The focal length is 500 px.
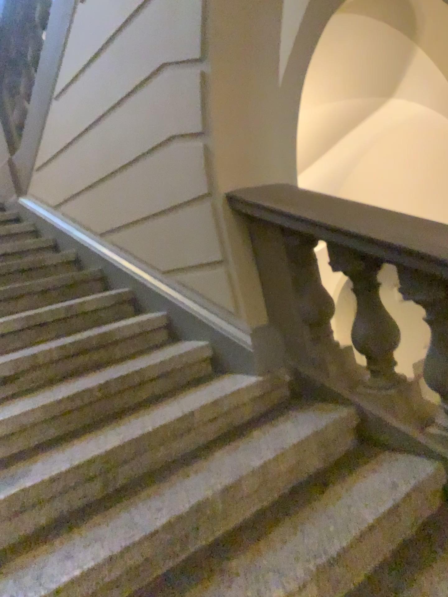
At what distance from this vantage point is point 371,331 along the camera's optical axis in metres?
1.88

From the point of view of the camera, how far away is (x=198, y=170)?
221 centimetres

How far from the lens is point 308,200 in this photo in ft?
6.79

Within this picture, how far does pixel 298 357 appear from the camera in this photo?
2.16m

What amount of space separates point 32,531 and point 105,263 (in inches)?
70.0

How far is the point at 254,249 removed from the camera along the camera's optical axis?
2.22 metres

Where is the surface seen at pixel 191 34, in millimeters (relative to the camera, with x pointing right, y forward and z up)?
(-130, 2059, 1059)

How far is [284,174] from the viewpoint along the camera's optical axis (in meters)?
2.37

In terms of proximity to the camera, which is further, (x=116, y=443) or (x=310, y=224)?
(x=310, y=224)

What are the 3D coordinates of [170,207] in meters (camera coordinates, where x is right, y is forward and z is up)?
(-0.26, 2.46, 0.42)

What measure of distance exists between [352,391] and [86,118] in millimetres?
2173

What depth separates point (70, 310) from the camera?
2.67 meters

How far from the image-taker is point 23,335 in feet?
8.10

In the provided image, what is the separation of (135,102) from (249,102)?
0.64m

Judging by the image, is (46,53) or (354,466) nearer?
(354,466)

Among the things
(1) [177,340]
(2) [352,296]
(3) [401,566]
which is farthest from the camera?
(1) [177,340]

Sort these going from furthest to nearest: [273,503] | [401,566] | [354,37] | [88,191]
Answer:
[354,37] > [88,191] > [273,503] > [401,566]

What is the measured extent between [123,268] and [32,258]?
84 cm

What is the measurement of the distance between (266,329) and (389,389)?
58cm

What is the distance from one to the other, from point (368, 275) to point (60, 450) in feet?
4.20

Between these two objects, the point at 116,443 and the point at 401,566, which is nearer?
the point at 401,566

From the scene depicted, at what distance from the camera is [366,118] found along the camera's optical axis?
4707 millimetres

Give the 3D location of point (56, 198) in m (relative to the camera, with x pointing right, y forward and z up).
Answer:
(-1.19, 3.56, 0.67)
